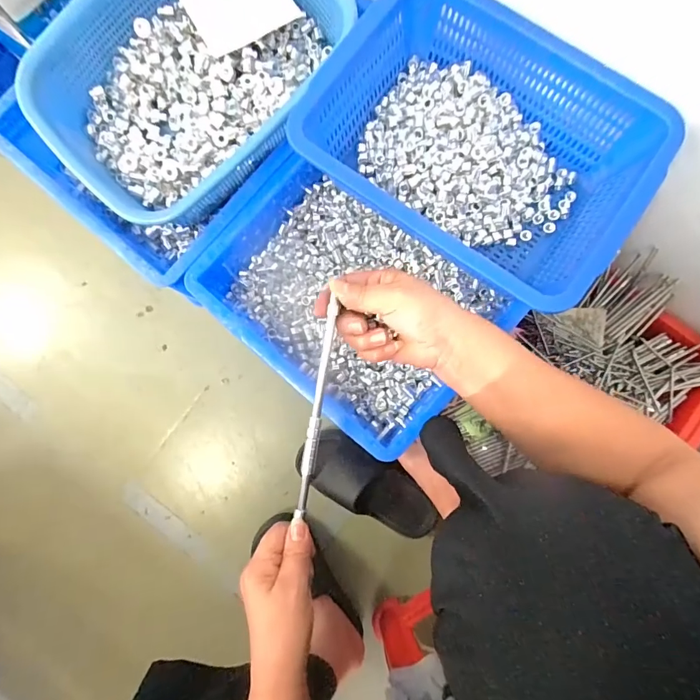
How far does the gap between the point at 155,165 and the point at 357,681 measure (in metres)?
0.857

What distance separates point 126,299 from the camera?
791 millimetres

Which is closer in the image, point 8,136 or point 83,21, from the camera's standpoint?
point 83,21

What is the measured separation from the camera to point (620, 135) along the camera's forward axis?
0.407m

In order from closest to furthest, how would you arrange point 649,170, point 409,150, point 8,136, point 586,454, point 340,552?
1. point 586,454
2. point 649,170
3. point 409,150
4. point 8,136
5. point 340,552

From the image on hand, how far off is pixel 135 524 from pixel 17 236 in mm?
601

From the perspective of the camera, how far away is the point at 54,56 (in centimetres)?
45.6

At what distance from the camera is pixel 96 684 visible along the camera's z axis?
0.701 meters

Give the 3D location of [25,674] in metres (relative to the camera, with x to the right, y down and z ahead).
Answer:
(-0.592, 0.593, 0.736)

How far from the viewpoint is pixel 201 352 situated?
2.504 feet

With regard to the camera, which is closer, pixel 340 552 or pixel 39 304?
pixel 340 552

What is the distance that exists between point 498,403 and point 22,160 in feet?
1.937

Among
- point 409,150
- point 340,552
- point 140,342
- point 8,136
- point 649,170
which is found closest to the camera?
point 649,170

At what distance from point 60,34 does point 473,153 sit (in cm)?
45.8

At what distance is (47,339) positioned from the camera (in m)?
0.790

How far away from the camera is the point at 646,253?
1.802 ft

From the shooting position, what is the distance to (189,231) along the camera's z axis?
20.85 inches

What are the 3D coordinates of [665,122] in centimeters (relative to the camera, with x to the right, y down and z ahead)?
(28.7, -20.5, 37.1)

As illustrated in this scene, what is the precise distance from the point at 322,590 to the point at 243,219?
0.604m

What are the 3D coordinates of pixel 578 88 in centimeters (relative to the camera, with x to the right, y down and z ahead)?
(22.6, -25.7, 40.6)

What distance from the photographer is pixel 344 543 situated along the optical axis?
2.278ft

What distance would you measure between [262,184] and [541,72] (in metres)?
0.309

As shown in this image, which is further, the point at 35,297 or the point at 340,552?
the point at 35,297
